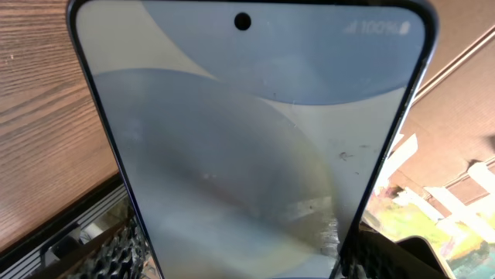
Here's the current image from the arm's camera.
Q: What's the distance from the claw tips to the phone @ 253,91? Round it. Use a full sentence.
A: Distance from the claw tips to the phone @ 253,91 is estimated at 2 inches.
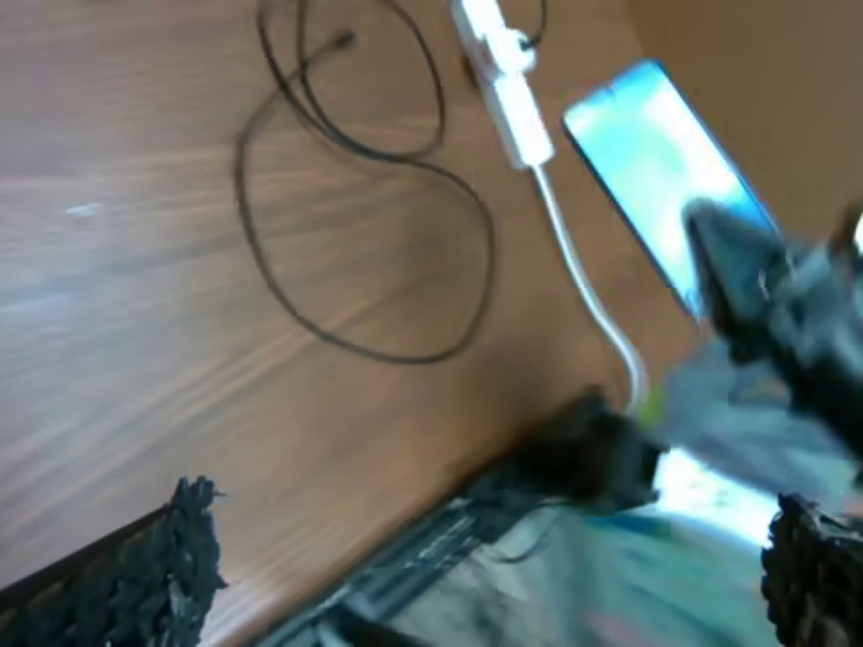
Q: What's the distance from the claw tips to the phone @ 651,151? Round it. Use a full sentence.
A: Distance from the claw tips to the phone @ 651,151 is estimated at 13 inches.
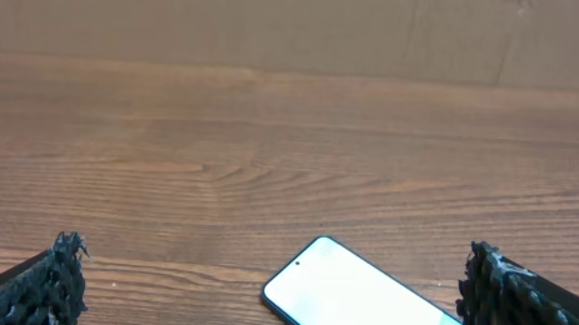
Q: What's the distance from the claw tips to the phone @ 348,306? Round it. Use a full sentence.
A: Distance from the claw tips to the phone @ 348,306 is estimated at 8 inches.
